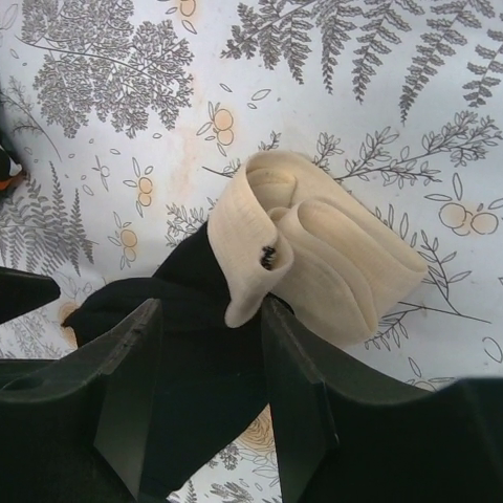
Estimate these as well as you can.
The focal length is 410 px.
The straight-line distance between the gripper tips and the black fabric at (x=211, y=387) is 0.09 m.
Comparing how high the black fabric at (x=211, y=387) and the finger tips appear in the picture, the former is lower.
